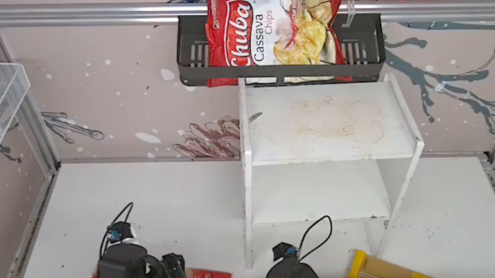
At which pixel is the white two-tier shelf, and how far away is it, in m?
(313, 155), 0.778 m
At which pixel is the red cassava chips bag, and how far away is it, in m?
(242, 27), 0.881 m
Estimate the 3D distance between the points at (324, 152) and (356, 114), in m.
0.118
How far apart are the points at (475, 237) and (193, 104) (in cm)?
73.2
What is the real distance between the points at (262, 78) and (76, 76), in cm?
46.7
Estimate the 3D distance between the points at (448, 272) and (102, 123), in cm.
90.4
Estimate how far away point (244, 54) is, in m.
0.894
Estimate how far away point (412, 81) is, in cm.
111.9
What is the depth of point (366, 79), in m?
0.934
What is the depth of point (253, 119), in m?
0.836
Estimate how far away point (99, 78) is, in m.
1.095
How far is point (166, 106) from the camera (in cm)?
112.2
